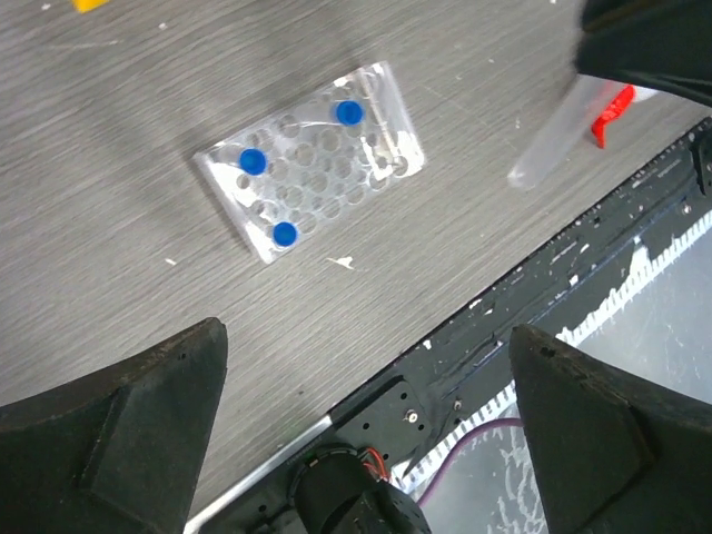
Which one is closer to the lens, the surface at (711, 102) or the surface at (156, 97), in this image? The surface at (711, 102)
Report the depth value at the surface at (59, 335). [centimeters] 29.1 cm
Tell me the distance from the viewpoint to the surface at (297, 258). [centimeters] 34.5 cm
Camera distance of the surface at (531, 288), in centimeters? 45.2 cm
